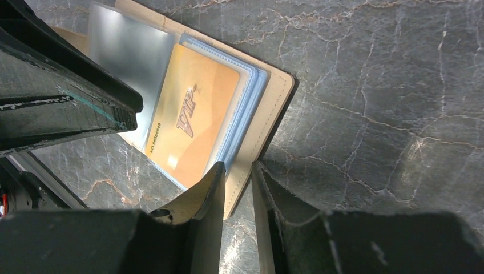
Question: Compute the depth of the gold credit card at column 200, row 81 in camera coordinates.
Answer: 6 in.

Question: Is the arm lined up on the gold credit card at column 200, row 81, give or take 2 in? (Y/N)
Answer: Y.

